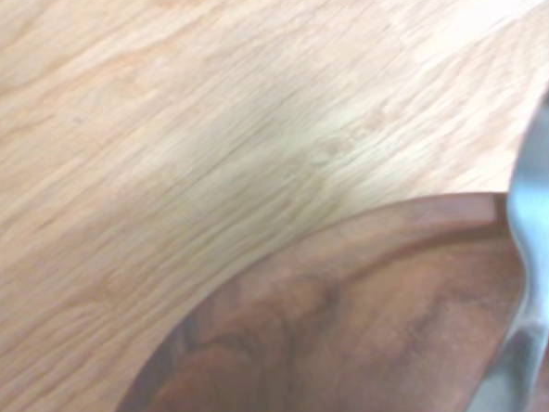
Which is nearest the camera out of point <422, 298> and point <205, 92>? point <422, 298>
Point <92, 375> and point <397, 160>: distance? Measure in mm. 111
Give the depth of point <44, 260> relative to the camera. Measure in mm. 173
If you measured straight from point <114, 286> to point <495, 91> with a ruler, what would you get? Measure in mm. 127
